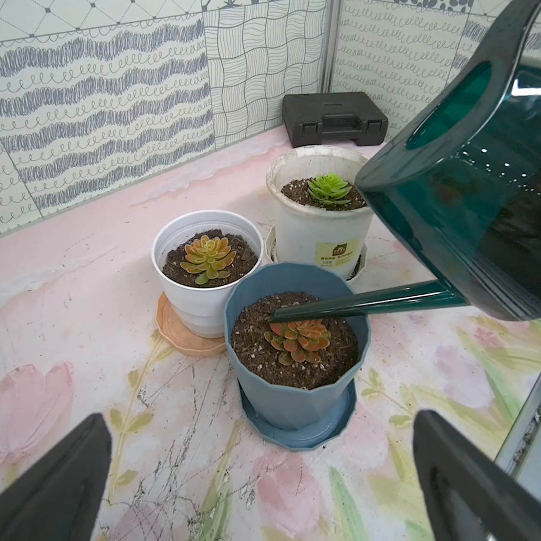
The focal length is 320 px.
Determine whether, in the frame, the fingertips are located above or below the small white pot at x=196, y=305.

below

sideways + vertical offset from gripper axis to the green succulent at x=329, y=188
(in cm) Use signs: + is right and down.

9.5, 4.3

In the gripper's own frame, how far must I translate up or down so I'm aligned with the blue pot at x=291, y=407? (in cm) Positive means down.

15.0

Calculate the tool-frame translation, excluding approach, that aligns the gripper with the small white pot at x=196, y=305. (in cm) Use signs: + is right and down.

-7.1, 11.9

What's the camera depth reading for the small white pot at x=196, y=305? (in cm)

34.6

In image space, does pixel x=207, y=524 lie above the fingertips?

no

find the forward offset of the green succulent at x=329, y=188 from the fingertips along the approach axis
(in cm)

37.3

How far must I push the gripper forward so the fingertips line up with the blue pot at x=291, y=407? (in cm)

12.5

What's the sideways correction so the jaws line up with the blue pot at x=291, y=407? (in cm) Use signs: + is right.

2.5

